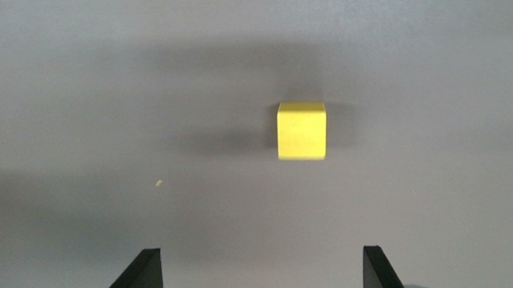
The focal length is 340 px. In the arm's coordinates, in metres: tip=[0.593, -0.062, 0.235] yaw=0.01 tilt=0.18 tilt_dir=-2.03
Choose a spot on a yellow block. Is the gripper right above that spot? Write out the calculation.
Yellow block: at (302, 120)
Where the gripper would land: (287, 136)
Offset right in the image ≈ 0.014 m
Offset up in the image ≈ 0.017 m
Image right, in the arm's axes = (cos(yaw), sin(yaw)) = (cos(0.01), sin(0.01)) = (1.000, 0.010)
Image up, in the arm's axes = (-sin(yaw), cos(yaw)) = (-0.010, 1.000)
Move = offset right × image right + offset up × image up = 0.014 × (1.000, 0.010) + 0.017 × (-0.010, 1.000) = (0.014, 0.017) m
Goal = tip + move = (0.593, -0.062) + (0.014, 0.017) = (0.607, -0.045) m
Distance to move = √(0.014² + 0.017²) = 0.022 m
Lined up (within 0.02 m)? 0.022 ≥ 0.02, so no
